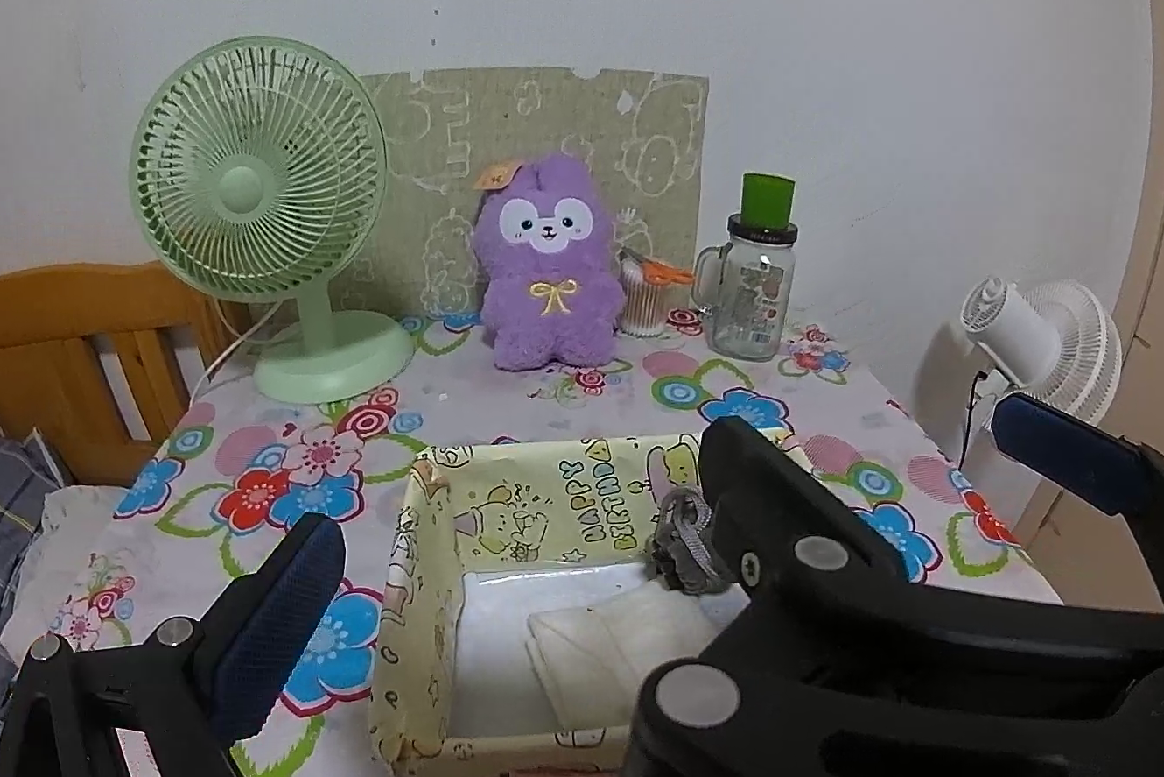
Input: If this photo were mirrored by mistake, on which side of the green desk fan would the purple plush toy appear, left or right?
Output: Left.
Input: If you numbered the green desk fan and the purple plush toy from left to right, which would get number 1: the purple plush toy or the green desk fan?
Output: The green desk fan.
